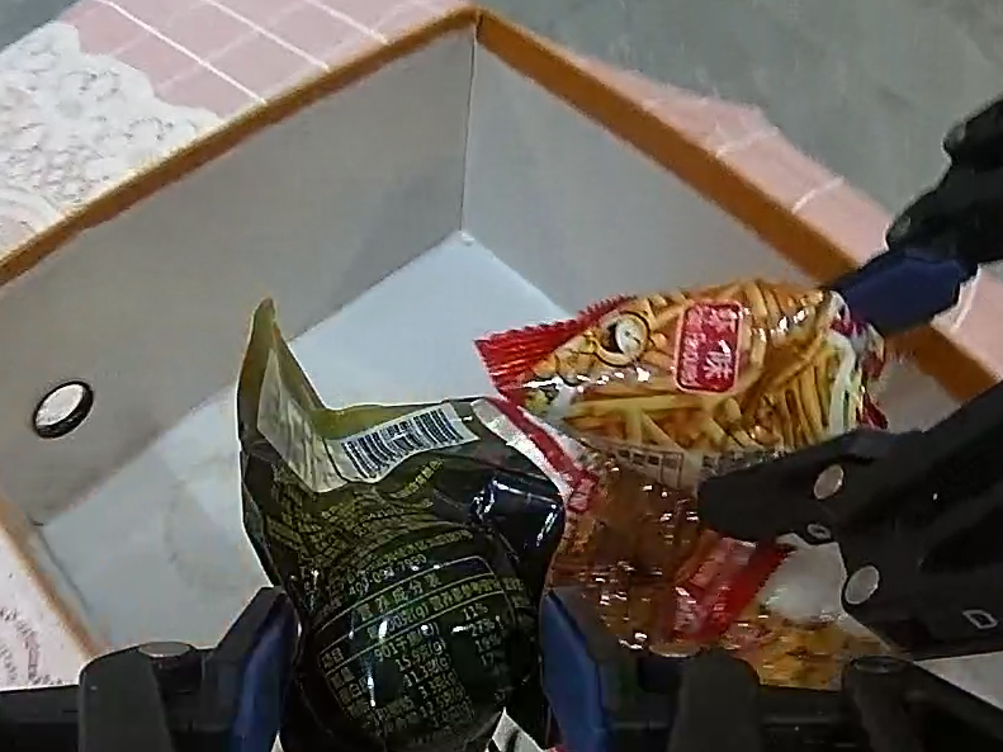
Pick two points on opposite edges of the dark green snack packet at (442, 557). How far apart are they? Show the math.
Real size ≈ 4.7 cm
Endpoints: (279, 587), (559, 537)
Size in the image = √((559 − 279)² + (587 − 537)²) = 284 px
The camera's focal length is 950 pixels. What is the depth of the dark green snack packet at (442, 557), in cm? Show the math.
Distance = focal length × real size ÷ size in the image = 950 × 4.7 ÷ 284 = 15.7 cm
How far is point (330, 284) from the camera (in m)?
0.343
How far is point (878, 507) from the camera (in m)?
0.142
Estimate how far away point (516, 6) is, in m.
1.194
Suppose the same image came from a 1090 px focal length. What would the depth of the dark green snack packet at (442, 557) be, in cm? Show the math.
Distance = focal length × real size ÷ size in the image = 1090 × 4.7 ÷ 284 = 18.0 cm
